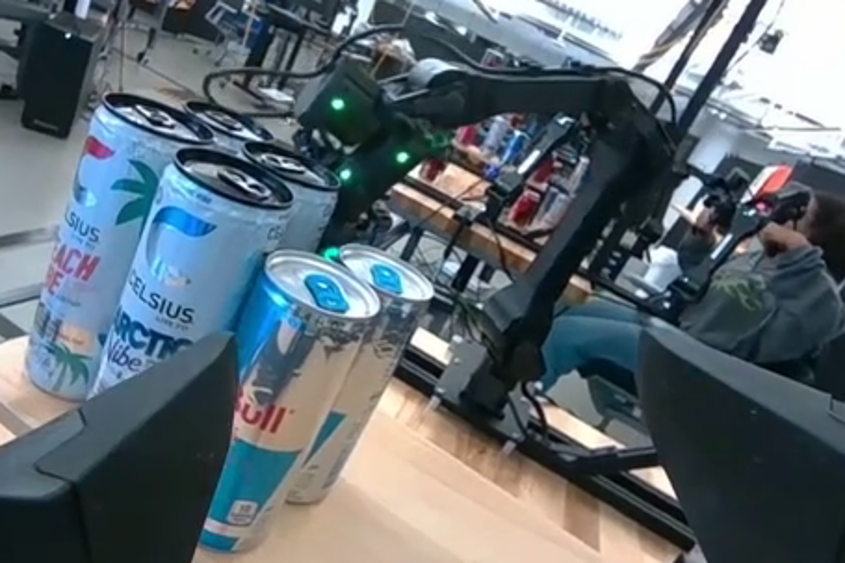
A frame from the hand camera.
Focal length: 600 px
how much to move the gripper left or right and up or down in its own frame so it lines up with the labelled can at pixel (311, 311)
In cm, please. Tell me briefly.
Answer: Shift 3.7 cm left and 4.5 cm down.
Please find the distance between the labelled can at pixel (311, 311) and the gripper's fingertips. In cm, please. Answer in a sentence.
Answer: The fingertips are 13.3 cm from the labelled can at pixel (311, 311).
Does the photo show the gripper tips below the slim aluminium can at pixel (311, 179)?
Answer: Yes.
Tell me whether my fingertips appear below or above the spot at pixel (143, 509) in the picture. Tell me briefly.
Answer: The fingertips appear above the spot at pixel (143, 509) in the picture.
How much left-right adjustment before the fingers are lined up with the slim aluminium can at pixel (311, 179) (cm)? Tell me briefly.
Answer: Approximately 4.5 cm left.
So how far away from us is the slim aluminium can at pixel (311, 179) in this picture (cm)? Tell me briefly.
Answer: Around 30.6 cm.
